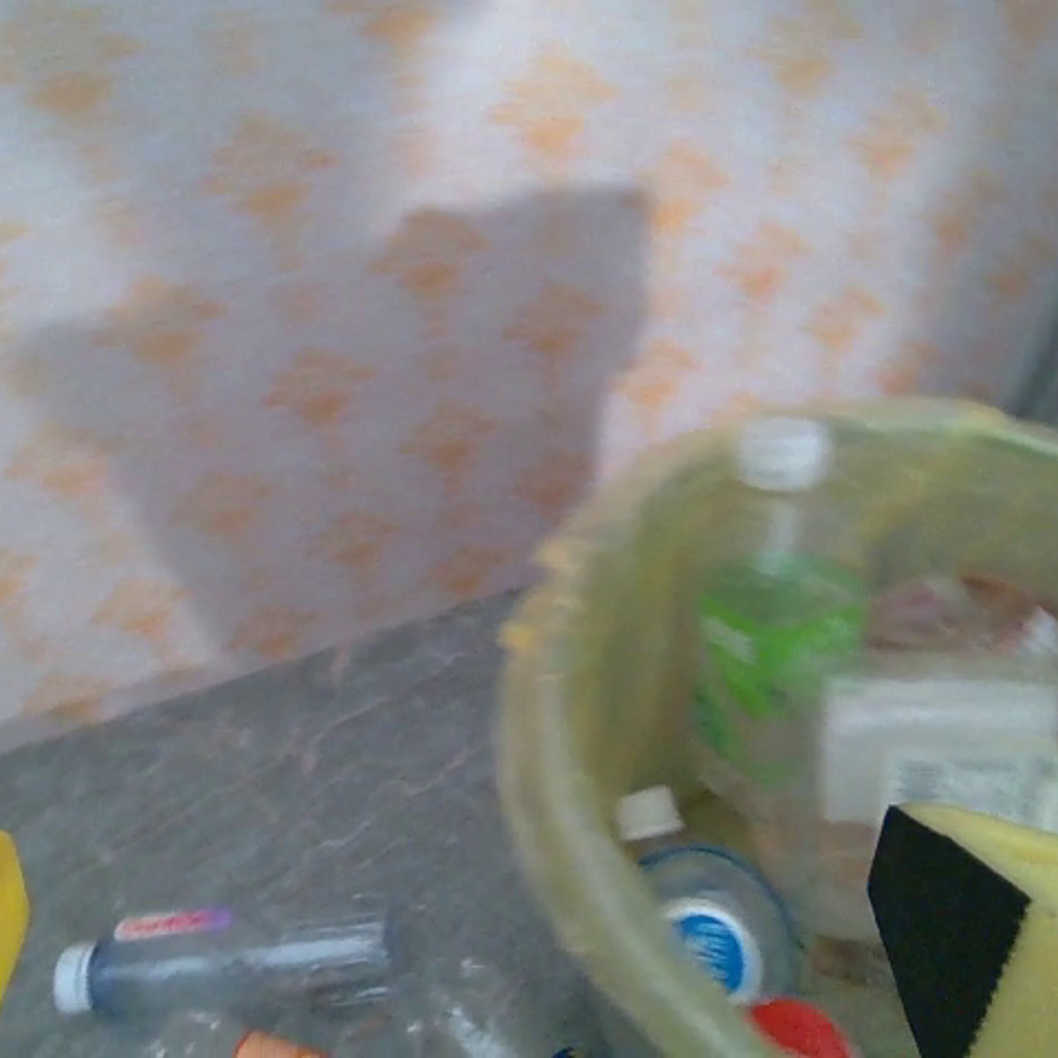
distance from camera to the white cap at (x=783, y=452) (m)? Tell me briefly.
From the lens, the white cap at (x=783, y=452) is about 0.31m away.
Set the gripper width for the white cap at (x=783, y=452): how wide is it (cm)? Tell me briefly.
The white cap at (x=783, y=452) has a width of 3cm.
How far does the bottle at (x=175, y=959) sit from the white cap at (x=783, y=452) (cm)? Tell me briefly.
Measured in 3D, the distance from the white cap at (x=783, y=452) to the bottle at (x=175, y=959) is 38cm.
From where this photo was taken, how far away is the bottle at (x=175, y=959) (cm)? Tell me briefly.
The depth of the bottle at (x=175, y=959) is 44cm.
